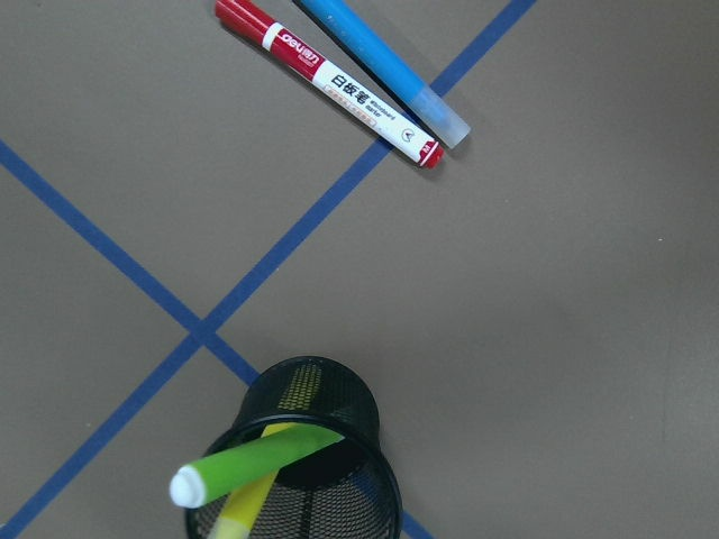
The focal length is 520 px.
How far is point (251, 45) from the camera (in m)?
0.28
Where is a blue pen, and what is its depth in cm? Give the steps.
Position in the image: (338, 19)
Opposite edges: (375, 73), (394, 53)
Apparent size = sqrt((394 - 375)^2 + (73 - 53)^2) = 28 px
Real size: about 1.5 cm
Distance from the camera = focal length * real size / apparent size = 520 * 1.5 / 28 = 27.9 cm
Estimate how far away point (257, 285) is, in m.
0.30
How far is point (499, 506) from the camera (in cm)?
31.4
